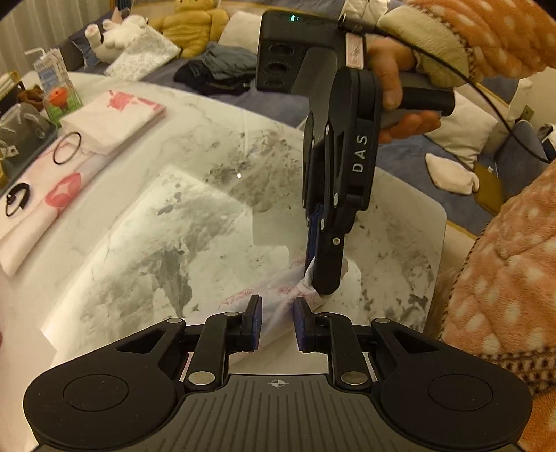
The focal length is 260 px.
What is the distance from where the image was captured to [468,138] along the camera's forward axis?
2.525ft

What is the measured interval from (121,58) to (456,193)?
1.579 metres

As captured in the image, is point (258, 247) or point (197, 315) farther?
point (258, 247)

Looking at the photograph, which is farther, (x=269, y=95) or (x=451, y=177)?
(x=269, y=95)

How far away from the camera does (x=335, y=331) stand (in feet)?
0.285

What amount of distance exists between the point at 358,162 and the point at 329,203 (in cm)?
3.1

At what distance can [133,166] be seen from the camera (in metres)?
0.250

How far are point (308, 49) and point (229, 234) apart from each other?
159 millimetres

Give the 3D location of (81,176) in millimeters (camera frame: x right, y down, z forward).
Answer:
(-221, -73, 224)

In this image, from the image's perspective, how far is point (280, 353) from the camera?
17.9 centimetres

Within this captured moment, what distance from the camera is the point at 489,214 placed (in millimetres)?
714

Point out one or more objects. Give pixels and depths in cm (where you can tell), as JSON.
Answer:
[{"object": "marble table", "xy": [195, 216], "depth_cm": 22.6}, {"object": "juice carton", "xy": [57, 83]}, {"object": "thin white shopping bag", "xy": [274, 296]}]

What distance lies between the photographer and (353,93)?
113 mm

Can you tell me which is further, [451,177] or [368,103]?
[451,177]

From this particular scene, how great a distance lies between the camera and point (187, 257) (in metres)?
0.207

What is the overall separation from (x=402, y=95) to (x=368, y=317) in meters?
0.177

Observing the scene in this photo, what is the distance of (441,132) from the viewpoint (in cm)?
81.2

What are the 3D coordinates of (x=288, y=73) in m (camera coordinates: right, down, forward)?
(0.008, -0.128, 0.168)
